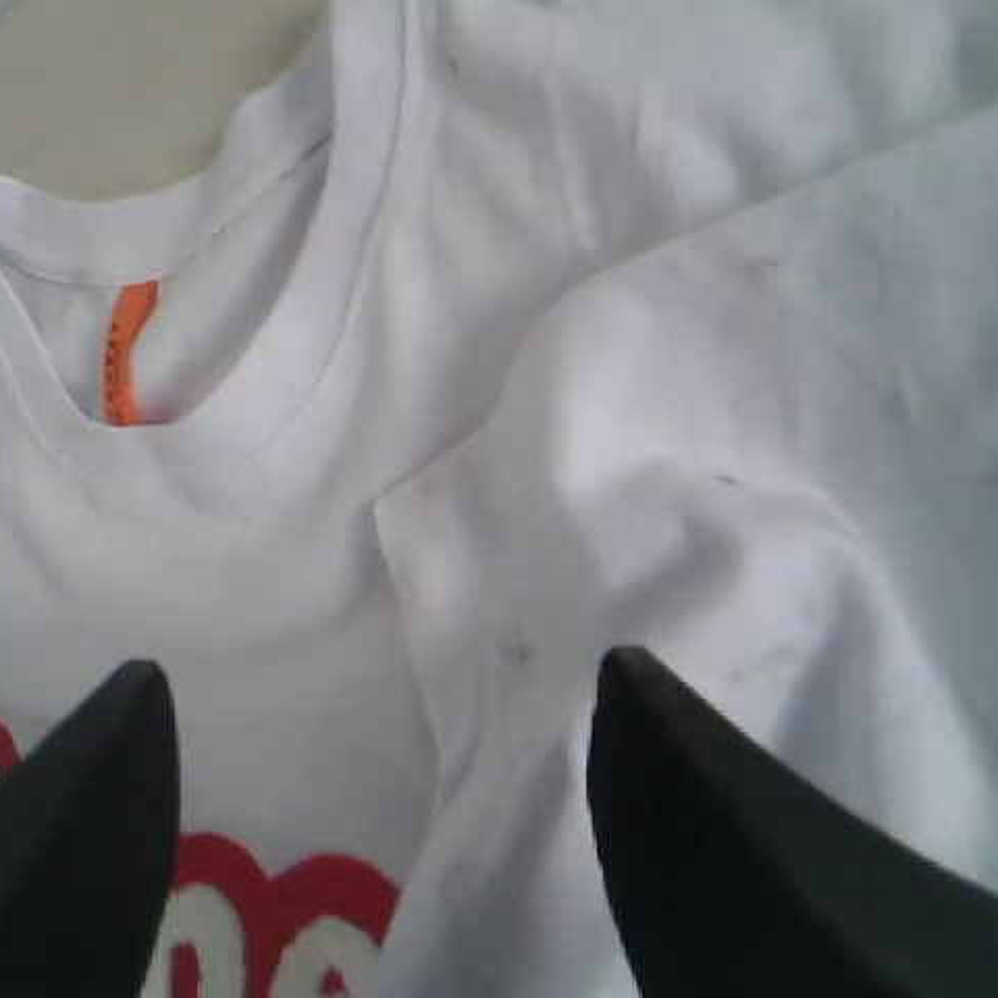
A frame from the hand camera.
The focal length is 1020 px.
Query: How much should the hand move in the plane normal to the approach direction to point right at the white T-shirt seen at [464, 161]?
Result: right 1.6 cm, up 5.9 cm
